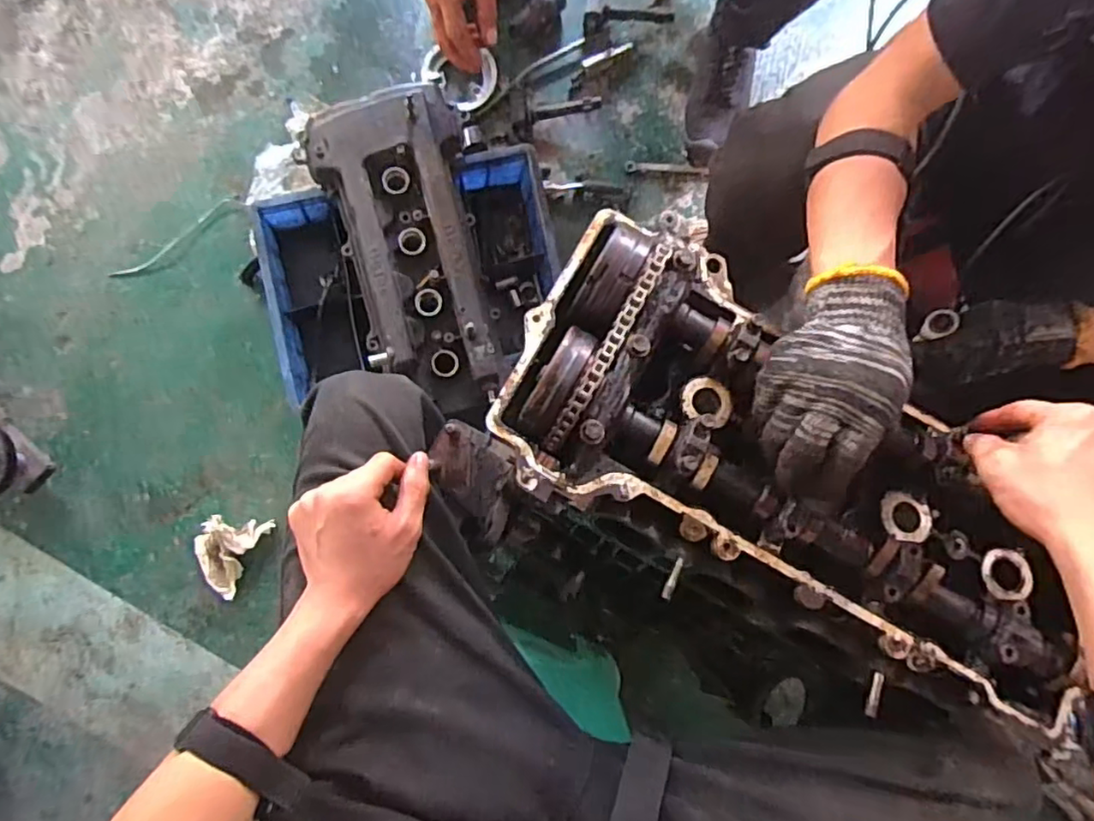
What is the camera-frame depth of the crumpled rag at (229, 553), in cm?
93.8
